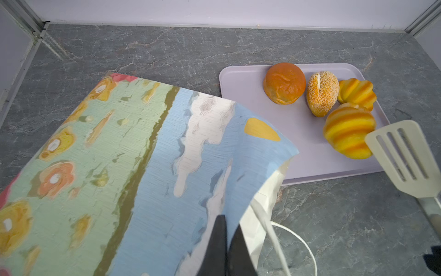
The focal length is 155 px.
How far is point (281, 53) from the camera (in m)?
0.429
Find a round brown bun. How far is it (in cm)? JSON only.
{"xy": [284, 83], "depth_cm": 32.9}
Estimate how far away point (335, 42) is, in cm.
47.2
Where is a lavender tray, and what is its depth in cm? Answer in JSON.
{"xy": [250, 95], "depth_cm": 36.1}
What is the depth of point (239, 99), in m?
0.355
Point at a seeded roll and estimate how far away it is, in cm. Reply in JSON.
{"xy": [323, 93], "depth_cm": 32.9}
